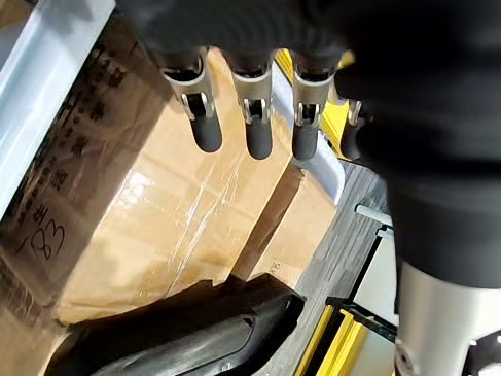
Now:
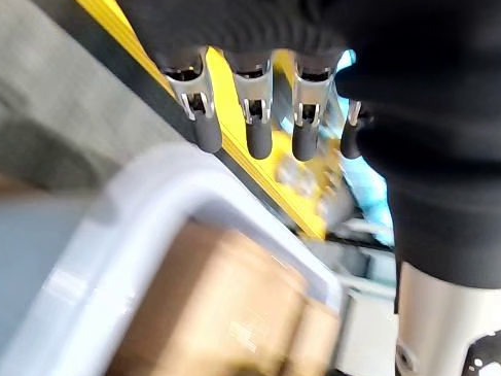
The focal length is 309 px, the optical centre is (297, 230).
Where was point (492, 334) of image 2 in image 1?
on the gripper
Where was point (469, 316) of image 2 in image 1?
on the gripper
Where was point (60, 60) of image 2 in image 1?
out of view
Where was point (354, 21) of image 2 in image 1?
on the gripper
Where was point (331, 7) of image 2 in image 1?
on the gripper
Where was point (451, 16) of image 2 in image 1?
on the gripper
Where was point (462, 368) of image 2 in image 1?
on the gripper
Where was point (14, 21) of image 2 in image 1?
out of view
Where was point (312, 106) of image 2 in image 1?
on the gripper
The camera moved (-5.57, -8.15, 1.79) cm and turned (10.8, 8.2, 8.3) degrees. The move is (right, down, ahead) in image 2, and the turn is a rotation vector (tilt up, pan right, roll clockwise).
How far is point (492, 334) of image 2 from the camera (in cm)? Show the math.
Same point in image 1: it moves with the camera, so can't triangulate
Estimated depth ≈ 8.7 cm
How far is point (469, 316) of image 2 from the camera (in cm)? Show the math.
Same point in image 1: it moves with the camera, so can't triangulate
Estimated depth ≈ 8.2 cm
